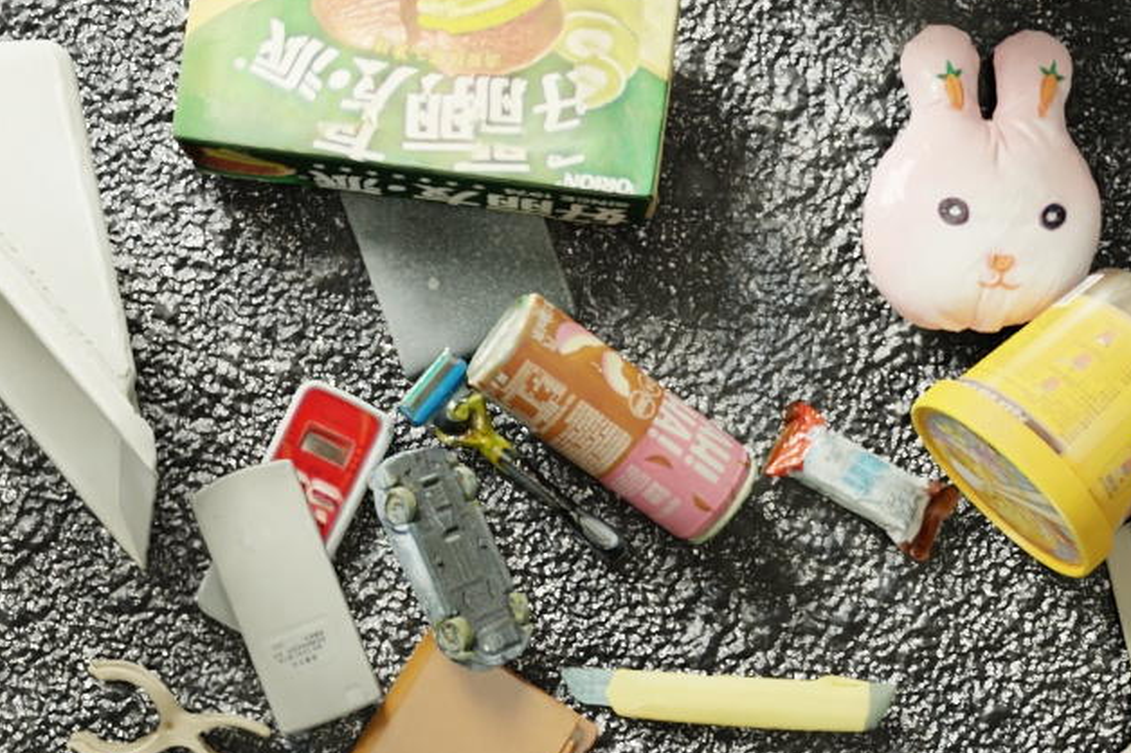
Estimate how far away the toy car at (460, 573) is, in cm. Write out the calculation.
Opposite edges: (405, 450), (498, 667)
Actual span across the line of sight ≈ 12.1 cm
Apparent span = √((498 − 405)² + (667 − 450)²) = 236 px
Focal length ≈ 1650 px
Depth = focal length × actual span / apparent span = 1650 × 12.1 / 236 = 84.6 cm
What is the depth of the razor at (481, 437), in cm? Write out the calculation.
Opposite edges: (402, 396), (627, 545)
Actual span across the line of sight ≈ 14.0 cm
Apparent span = √((627 − 402)² + (545 − 396)²) = 270 px
Depth = focal length × actual span / apparent span = 1650 × 14.0 / 270 = 85.6 cm
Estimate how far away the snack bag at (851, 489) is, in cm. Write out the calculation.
Opposite edges: (784, 413), (954, 511)
Actual span across the line of sight ≈ 10.2 cm
Apparent span = √((954 − 784)² + (511 − 413)²) = 196 px
Depth = focal length × actual span / apparent span = 1650 × 10.2 / 196 = 85.9 cm
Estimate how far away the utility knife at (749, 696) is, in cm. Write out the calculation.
Opposite edges: (570, 694), (890, 707)
Actual span across the line of sight ≈ 16.9 cm
Apparent span = √((890 − 570)² + (707 − 694)²) = 320 px
Depth = focal length × actual span / apparent span = 1650 × 16.9 / 320 = 87.1 cm
